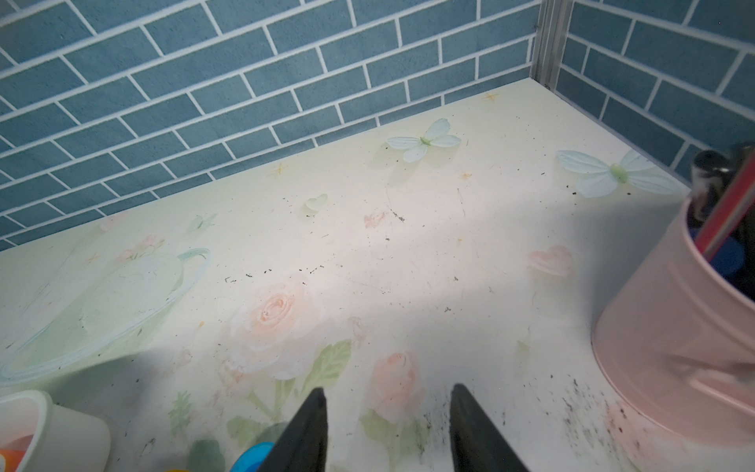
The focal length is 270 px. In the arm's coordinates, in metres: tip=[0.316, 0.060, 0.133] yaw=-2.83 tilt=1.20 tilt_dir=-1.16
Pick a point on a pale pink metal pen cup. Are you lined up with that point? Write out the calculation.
Pale pink metal pen cup: pixel (674, 347)
Where the gripper would land if lowered vertically: (428, 446)
Error right in the picture ≈ 0.134 m
Error up in the picture ≈ 0.027 m
Picture right, in the arm's axes = (cos(yaw), sin(yaw)) = (cos(-2.83), sin(-2.83)) = (-0.952, -0.307)
Picture up, in the arm's axes = (-sin(yaw), cos(yaw)) = (0.307, -0.952)
Move = error right × picture right + error up × picture up = 0.134 × (-0.952, -0.307) + 0.027 × (0.307, -0.952) = (-0.119, -0.067) m
Target = tip + move = (0.316, 0.060) + (-0.119, -0.067) = (0.197, -0.007) m
Length of the move = √((-0.119)² + (-0.067)²) = 0.137 m
Lined up (within 0.02 m)? 0.137 ≥ 0.02, so no
